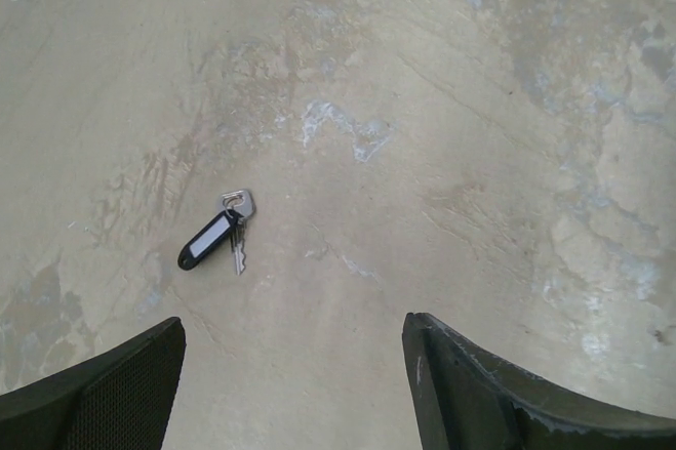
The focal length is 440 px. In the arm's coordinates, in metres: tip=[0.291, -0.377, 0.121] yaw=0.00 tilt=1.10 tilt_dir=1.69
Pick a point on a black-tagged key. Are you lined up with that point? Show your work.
Black-tagged key: at (215, 231)
Spot straight below the gripper: (352, 337)
Offset right in the picture ≈ -0.081 m
Offset up in the picture ≈ 0.064 m
Picture right, in the arm's axes = (cos(yaw), sin(yaw)) = (cos(0.00), sin(0.00)) = (1.000, 0.000)
Picture up, in the arm's axes = (-sin(yaw), cos(yaw)) = (0.000, 1.000)
Move = offset right · picture right + offset up · picture up = -0.081 · (1.000, 0.000) + 0.064 · (0.000, 1.000) = (-0.081, 0.064) m
New position = tip + move = (0.291, -0.377) + (-0.081, 0.064) = (0.210, -0.313) m
Length of the move = √((-0.081)² + 0.064²) = 0.103 m
Lined up (within 0.02 m)? 0.103 ≥ 0.02, so no
